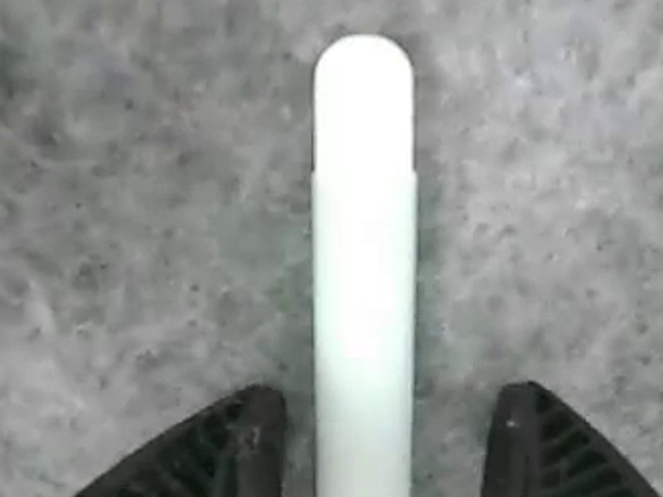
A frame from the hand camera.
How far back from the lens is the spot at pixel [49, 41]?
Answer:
0.106 m.
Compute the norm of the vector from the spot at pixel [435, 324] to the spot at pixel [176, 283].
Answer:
0.034 m.
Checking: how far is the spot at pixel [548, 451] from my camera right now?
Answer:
0.106 m.
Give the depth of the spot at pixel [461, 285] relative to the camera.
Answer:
0.119 m.
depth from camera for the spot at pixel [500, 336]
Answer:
0.121 m.
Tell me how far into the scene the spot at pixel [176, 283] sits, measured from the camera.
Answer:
0.115 m.
